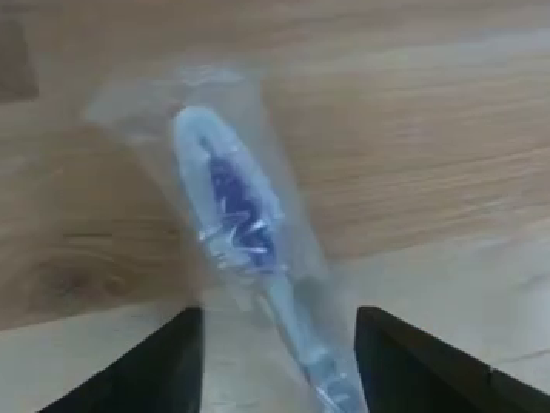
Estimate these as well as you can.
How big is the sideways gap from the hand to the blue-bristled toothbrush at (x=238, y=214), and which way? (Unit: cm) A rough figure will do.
1 cm to the left

